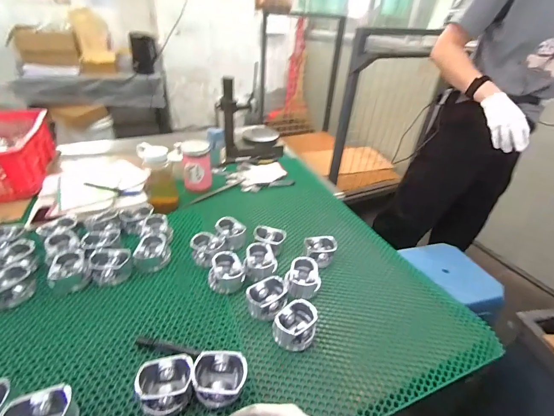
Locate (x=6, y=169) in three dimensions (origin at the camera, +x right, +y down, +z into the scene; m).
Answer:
(-0.714, -0.101, 0.775)

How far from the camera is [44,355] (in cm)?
48.0

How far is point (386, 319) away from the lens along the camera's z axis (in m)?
0.59

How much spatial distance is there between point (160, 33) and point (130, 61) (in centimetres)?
29.7

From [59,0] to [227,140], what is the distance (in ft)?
6.03

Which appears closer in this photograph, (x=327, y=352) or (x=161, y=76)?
(x=327, y=352)

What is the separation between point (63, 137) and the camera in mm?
2154

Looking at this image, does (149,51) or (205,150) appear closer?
(205,150)

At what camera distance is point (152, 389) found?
1.421 ft

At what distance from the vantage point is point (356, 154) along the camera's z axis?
1.66 metres

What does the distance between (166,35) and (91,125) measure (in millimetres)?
837

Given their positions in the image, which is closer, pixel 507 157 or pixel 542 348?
pixel 542 348

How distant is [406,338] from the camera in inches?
21.86

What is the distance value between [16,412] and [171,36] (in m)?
2.38

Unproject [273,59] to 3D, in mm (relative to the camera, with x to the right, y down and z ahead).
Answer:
(-24, -1123, 2213)

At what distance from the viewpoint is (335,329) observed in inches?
22.26

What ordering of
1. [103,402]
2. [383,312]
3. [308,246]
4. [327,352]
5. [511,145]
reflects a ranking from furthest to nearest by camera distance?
1. [511,145]
2. [308,246]
3. [383,312]
4. [327,352]
5. [103,402]

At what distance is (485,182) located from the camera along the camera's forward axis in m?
1.10

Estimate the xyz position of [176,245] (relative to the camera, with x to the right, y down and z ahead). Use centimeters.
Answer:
(-24.6, 9.2, 71.4)

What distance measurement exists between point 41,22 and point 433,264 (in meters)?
2.65

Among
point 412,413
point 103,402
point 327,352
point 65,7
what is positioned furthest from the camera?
point 65,7

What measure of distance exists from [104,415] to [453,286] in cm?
105.4

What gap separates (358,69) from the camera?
1342 millimetres
